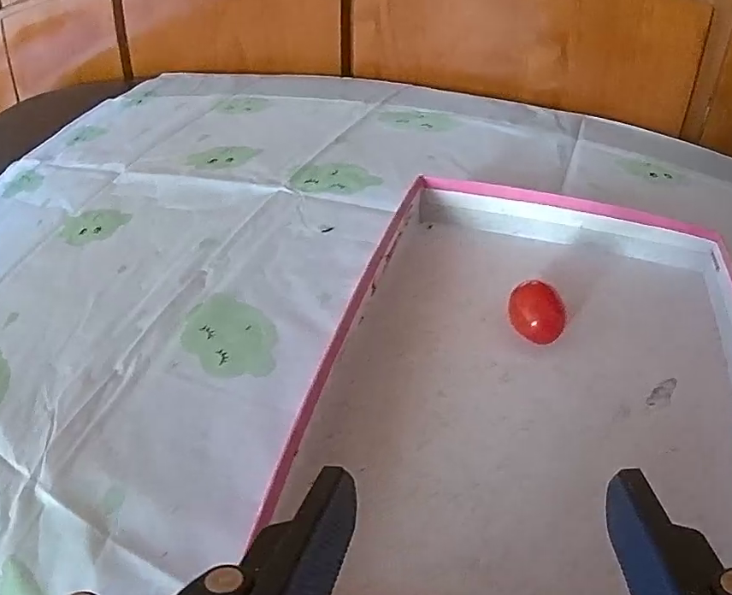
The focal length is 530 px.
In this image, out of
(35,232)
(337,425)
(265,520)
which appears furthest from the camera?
(35,232)

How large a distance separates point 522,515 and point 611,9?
46.0 centimetres

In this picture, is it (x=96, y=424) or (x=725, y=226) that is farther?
(x=725, y=226)

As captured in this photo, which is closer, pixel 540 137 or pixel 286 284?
pixel 286 284

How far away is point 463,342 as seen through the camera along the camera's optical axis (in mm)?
241

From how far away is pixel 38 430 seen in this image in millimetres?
222

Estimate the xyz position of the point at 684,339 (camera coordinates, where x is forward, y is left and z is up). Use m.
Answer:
(0.233, -0.162, -0.020)

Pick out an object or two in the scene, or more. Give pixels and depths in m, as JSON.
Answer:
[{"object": "white tablecloth", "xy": [82, 290], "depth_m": 0.304}, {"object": "pink-rimmed tray", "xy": [347, 332], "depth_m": 0.219}]

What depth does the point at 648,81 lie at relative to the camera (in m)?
0.434

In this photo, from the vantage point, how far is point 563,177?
36.5cm

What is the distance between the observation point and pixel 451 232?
30.7cm

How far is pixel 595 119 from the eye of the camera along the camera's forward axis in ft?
1.492

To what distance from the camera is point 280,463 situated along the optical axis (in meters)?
0.169

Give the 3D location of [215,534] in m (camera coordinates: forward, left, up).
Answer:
(0.182, 0.061, -0.088)

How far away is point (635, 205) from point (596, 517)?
0.814 ft

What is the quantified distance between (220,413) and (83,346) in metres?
0.106

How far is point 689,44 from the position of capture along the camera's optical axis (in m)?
0.390

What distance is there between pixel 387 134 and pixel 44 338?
29.9cm
